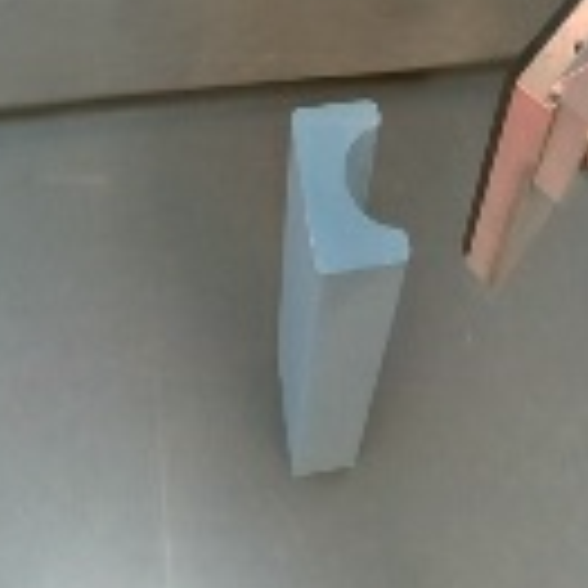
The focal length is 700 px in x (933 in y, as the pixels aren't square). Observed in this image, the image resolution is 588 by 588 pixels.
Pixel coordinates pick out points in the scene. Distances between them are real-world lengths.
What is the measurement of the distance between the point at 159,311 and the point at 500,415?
131mm

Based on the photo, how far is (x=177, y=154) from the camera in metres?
0.300

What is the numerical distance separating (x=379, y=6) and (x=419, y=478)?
0.508ft

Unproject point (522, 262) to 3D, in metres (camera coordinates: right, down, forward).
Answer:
(0.094, -0.010, 0.287)

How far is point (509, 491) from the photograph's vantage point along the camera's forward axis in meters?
0.251

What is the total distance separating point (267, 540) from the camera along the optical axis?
0.787 ft

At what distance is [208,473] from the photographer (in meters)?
0.248

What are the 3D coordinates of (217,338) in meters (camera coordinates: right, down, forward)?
(-0.029, 0.012, 0.267)

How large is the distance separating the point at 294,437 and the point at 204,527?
0.123ft

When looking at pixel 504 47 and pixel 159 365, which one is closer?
pixel 159 365

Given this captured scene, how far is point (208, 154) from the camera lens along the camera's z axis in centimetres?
30.1

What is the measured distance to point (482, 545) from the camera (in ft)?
0.797

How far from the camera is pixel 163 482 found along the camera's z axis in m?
0.246

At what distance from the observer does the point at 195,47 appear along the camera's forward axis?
29.9cm

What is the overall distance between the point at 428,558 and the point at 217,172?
142 mm

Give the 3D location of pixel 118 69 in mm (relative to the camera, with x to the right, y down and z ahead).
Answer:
(-76, -73, 297)

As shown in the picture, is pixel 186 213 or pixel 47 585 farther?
pixel 186 213

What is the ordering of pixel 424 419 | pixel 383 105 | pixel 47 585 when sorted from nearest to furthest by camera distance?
pixel 47 585 < pixel 424 419 < pixel 383 105

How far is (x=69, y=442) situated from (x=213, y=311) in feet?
0.204

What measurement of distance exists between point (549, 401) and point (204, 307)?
13.3 centimetres

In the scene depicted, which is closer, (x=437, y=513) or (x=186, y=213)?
(x=437, y=513)

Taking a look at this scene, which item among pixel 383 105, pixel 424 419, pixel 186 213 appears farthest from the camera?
pixel 383 105

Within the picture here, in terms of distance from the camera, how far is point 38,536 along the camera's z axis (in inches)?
9.31
